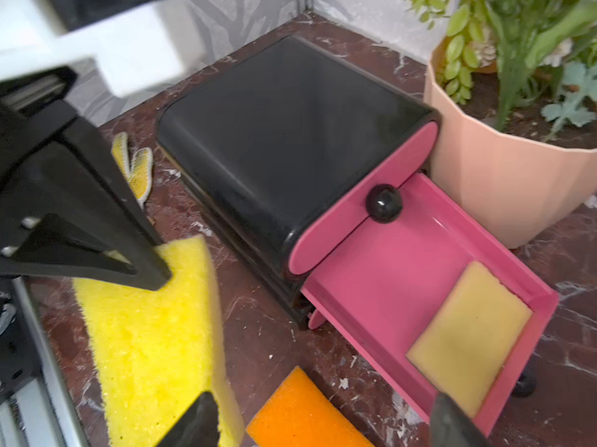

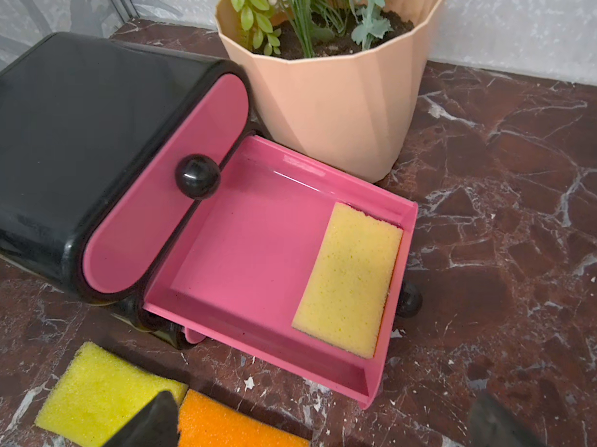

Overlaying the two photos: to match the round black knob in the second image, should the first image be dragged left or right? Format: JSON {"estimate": "left"}
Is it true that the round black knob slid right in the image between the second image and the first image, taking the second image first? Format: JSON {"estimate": "yes"}
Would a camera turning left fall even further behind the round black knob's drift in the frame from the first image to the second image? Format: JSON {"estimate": "no"}
